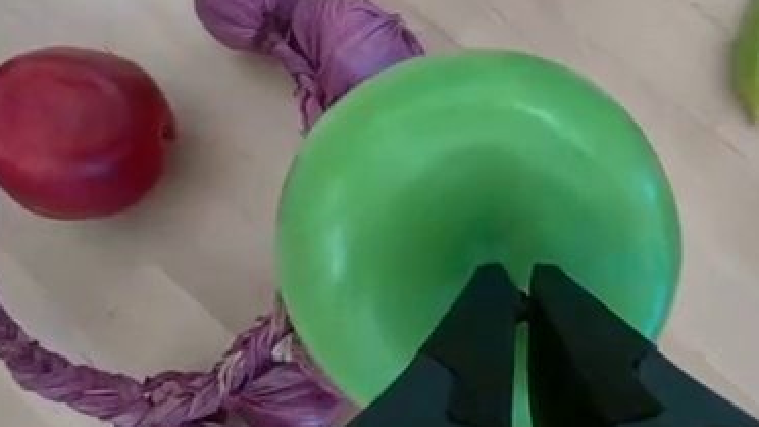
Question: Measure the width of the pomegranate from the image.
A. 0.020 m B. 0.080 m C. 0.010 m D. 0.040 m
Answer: B

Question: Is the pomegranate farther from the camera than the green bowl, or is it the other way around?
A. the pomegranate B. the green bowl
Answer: A

